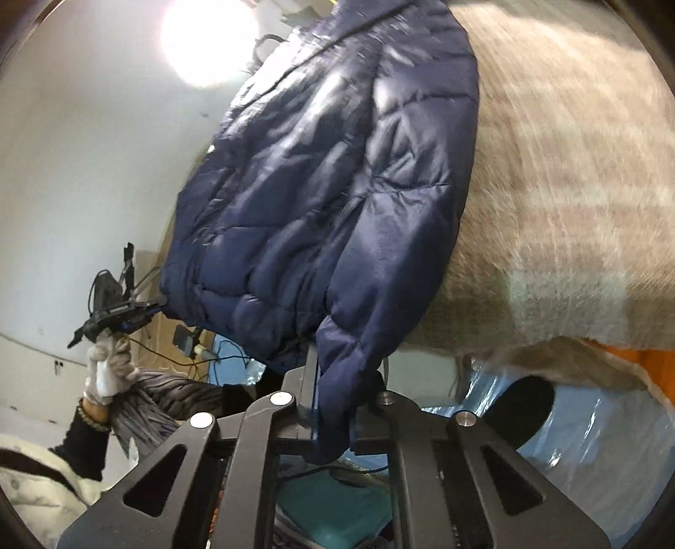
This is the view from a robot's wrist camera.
**Question:** Which is farther out, the spot at (181, 481) or the spot at (367, 478)?
(a) the spot at (181, 481)
(b) the spot at (367, 478)
**Answer:** b

**Question:** How much distance lies between the spot at (157, 194) and the spot at (136, 221), point to point?
(a) 16.4 cm
(b) 72.9 cm
(c) 34.5 cm
**Answer:** c

**Question:** nearer the camera? the spot at (157, 194) or the spot at (132, 169)
(a) the spot at (132, 169)
(b) the spot at (157, 194)
**Answer:** a

**Question:** Give me the range from the camera to the spot at (303, 446).
(a) 1.9 cm
(b) 3.6 cm
(c) 6.8 cm
**Answer:** c

**Question:** Depth-wise, how much farther is the spot at (136, 221) than the spot at (384, 496)?
(a) 96.7 cm
(b) 273.1 cm
(c) 162.5 cm
(d) 458.9 cm
**Answer:** c

